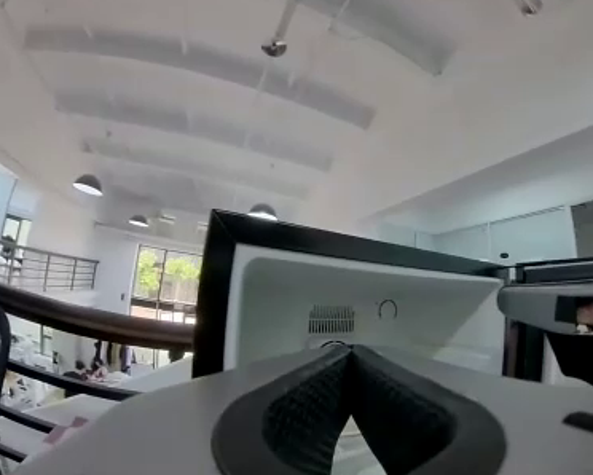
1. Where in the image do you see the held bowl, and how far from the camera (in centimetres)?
Not found
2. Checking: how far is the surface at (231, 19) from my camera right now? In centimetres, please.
204
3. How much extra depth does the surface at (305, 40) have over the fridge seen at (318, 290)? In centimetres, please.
179
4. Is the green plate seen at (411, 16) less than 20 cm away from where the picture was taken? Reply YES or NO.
Green plate not visible
